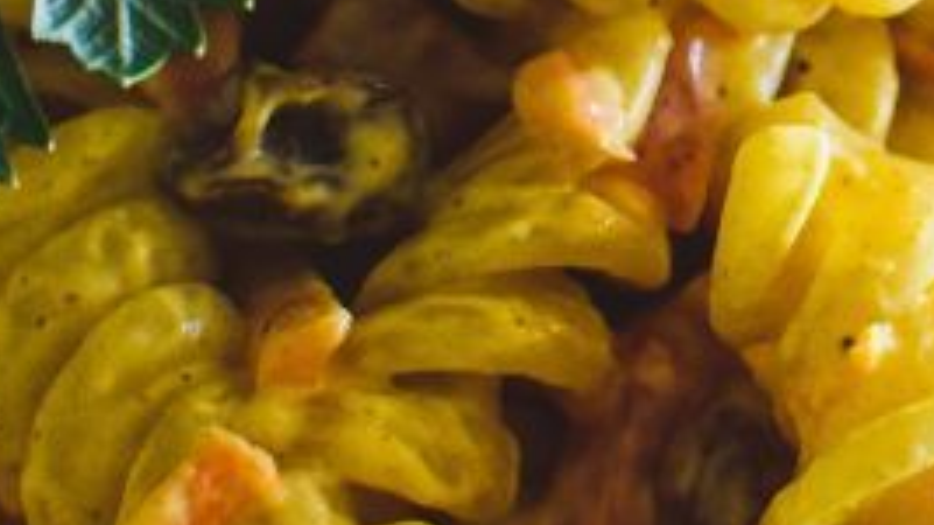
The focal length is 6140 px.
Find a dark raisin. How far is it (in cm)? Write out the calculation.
Position in the image: (309, 159)
Edges: (173, 166), (425, 148)
Apparent size = sqrt((425 - 173)^2 + (166 - 148)^2) = 253 px
True size: about 1.2 cm
Depth = focal length * true size / apparent size = 6140 * 1.2 / 253 = 29.1 cm
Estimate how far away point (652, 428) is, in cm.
28.1
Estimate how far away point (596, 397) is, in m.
0.282
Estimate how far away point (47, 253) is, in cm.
28.0
